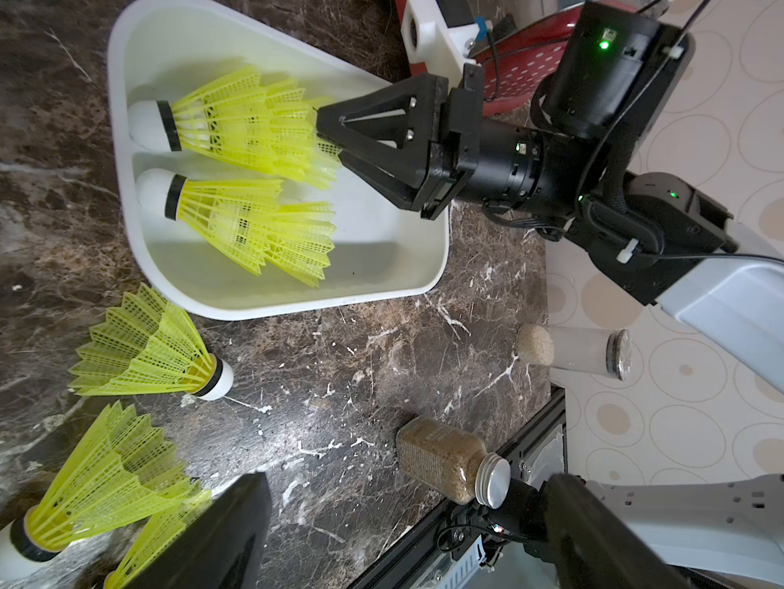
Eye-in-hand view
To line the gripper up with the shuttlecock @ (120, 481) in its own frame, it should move 14.1cm left and 6.1cm down.
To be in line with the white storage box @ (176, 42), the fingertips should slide 12.7cm left.
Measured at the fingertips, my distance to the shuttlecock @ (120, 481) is 16.0cm.
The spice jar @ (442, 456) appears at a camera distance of 32.4cm.
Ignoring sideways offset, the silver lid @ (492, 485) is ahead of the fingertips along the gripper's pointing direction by 13.6cm.
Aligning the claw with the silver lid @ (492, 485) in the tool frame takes 7.8cm right and 18.9cm down.
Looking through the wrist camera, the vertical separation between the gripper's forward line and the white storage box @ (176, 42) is 12.3cm up.
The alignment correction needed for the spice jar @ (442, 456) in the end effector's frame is 3.6cm right and 18.6cm down.
